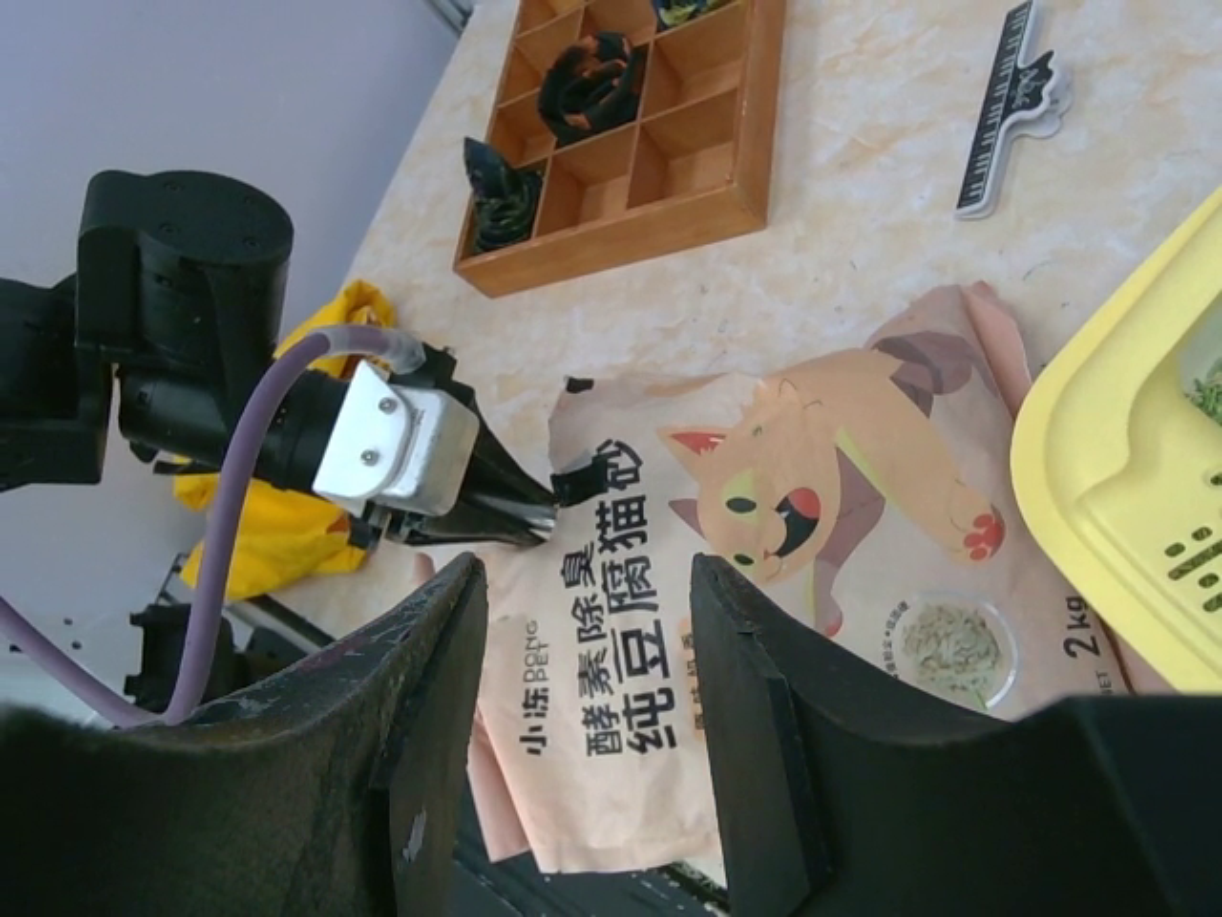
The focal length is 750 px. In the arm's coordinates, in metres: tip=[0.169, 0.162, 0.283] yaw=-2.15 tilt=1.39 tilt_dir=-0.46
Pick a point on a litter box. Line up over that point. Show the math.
Litter box: at (1117, 457)
Going straight down, the gripper lands at: (916, 729)
Gap right in the image ≈ 0.105 m
Gap up in the image ≈ 0.070 m
Image right, in the arm's axes = (cos(yaw), sin(yaw)) = (cos(-2.15), sin(-2.15)) = (-0.547, -0.837)
Image up, in the arm's axes = (-sin(yaw), cos(yaw)) = (0.837, -0.547)
Move = gap right * image right + gap up * image up = 0.105 * (-0.547, -0.837) + 0.070 * (0.837, -0.547) = (0.001, -0.126) m
New position = tip + move = (0.169, 0.162) + (0.001, -0.126) = (0.170, 0.036) m
Distance to move = sqrt(0.001^2 + (-0.126)^2) = 0.126 m
Already lined up (within 0.02 m)? 0.126 >= 0.02, so no
